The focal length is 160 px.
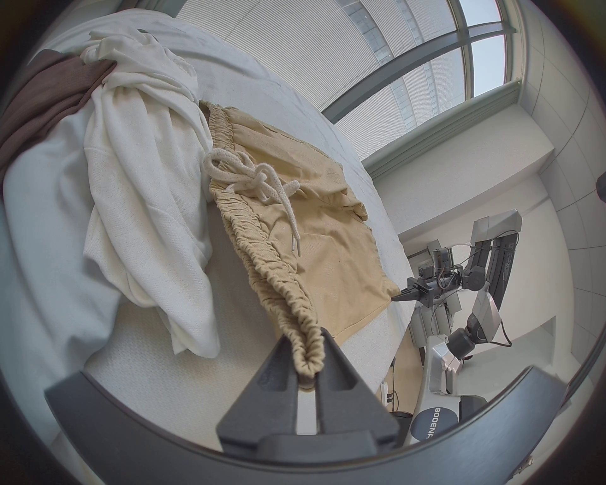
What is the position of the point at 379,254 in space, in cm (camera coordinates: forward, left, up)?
(48.3, -24.1, -3.5)

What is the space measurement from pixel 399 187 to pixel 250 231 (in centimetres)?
221.6

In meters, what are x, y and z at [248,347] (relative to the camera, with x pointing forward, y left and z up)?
(0.120, 0.045, -0.088)

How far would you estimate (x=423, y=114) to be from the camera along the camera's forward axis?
1153 mm

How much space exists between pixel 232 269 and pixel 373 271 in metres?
0.35

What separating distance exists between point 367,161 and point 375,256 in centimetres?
163.9

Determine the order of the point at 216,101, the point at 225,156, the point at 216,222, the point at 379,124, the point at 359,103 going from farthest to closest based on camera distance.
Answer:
the point at 379,124
the point at 359,103
the point at 216,101
the point at 216,222
the point at 225,156

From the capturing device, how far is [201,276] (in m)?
0.09

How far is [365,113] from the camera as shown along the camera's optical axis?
3.804 feet

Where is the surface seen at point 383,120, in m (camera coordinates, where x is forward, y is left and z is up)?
(1.236, -0.768, 1.170)

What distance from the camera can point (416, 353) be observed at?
5.873ft

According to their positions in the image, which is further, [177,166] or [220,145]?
[220,145]

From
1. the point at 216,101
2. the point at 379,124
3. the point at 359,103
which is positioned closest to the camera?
the point at 216,101

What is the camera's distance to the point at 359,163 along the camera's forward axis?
3.662 feet

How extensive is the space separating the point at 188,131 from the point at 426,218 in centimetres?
219.2

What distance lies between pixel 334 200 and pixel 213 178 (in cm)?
23.8

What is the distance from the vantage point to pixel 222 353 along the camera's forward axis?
4.03 inches

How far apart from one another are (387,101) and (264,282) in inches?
69.30

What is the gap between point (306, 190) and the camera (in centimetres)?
22.4

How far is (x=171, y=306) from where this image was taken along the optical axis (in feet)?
0.22

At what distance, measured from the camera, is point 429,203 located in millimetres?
1602

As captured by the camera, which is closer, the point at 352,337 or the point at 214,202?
the point at 214,202

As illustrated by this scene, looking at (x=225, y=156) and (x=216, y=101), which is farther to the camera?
(x=216, y=101)
